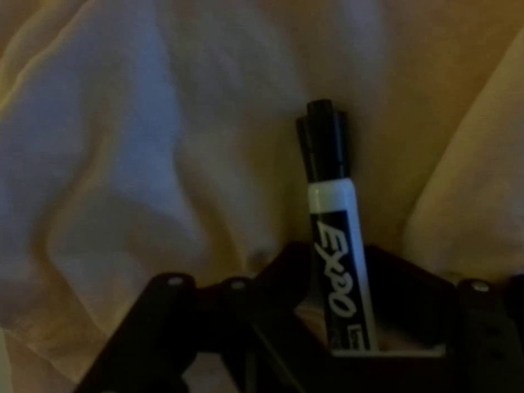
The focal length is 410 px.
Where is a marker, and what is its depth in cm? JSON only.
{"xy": [339, 257], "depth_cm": 13.2}
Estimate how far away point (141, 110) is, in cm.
13.9
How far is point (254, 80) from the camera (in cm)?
13.8
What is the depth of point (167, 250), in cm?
15.0
